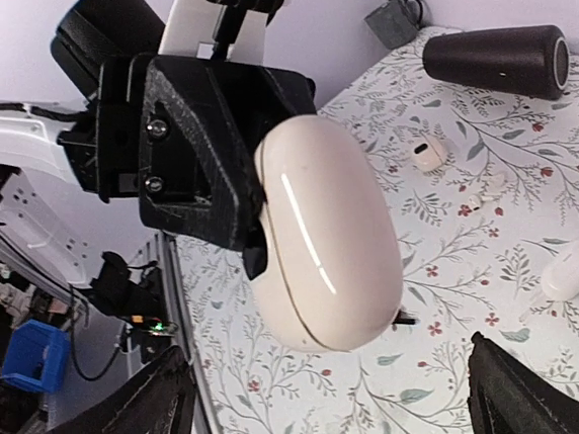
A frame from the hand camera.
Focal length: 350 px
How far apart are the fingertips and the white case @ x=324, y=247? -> 0.052 meters.
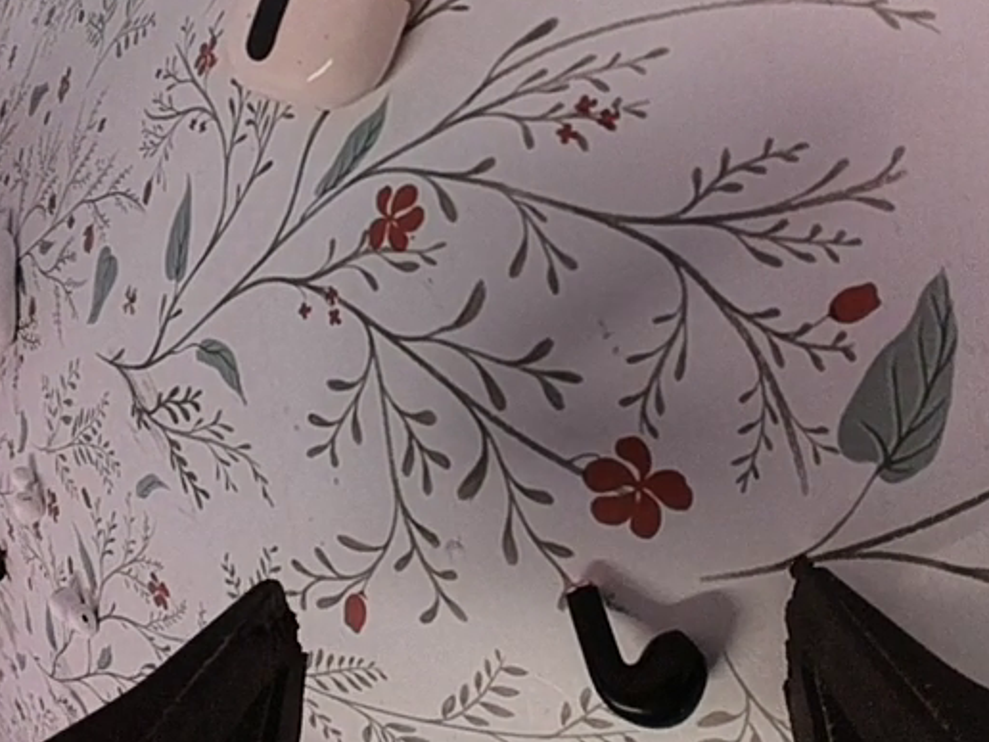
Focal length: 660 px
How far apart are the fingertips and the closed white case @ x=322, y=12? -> 0.123 meters.
